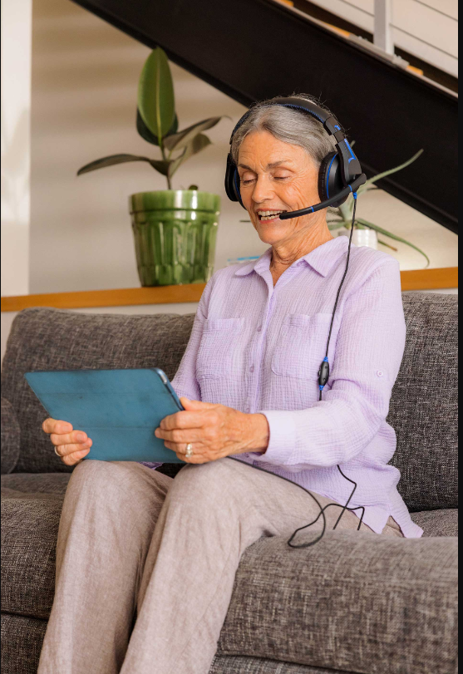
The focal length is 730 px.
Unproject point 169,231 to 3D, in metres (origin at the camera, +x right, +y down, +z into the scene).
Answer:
(-0.19, -0.33, 2.28)

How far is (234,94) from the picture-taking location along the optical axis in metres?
2.47

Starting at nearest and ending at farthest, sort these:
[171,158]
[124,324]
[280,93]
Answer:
1. [124,324]
2. [280,93]
3. [171,158]

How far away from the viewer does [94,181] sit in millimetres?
3256

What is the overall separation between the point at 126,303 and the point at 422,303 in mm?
1158

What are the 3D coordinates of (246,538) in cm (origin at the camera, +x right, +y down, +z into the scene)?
(2, 27, 100)

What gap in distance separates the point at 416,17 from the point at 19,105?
1402mm

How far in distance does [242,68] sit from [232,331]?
1359 mm

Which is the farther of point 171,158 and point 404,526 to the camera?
point 171,158

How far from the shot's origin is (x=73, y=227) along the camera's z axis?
3301 millimetres

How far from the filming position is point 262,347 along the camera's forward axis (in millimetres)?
1284

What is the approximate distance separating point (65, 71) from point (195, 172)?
858 mm

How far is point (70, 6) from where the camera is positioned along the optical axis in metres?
3.31

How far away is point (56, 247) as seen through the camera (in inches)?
131

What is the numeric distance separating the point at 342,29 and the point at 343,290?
1.73 meters

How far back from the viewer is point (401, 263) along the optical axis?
260 cm

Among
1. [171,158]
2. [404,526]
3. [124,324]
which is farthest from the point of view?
[171,158]

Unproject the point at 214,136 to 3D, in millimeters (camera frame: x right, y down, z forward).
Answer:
(-67, -808, 2961)

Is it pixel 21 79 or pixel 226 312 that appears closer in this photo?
pixel 226 312

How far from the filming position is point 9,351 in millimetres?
2018

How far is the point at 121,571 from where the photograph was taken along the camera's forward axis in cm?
102

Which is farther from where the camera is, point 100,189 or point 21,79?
point 100,189

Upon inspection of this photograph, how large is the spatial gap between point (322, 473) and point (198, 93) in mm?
2234
